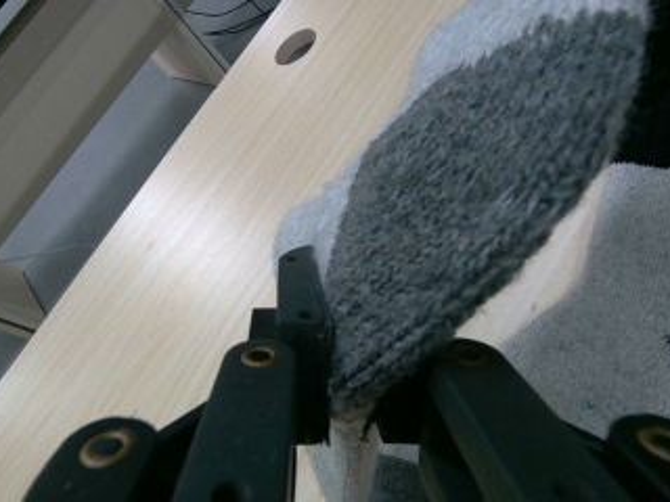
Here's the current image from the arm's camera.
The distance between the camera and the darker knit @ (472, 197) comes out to 79 mm.
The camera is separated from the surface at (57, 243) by 1899 mm.
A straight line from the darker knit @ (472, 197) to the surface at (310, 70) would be 399 mm long.
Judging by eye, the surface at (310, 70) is 438 mm from the camera.
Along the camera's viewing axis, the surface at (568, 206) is 73 mm out.
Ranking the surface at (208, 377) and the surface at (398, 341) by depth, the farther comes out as the surface at (208, 377).
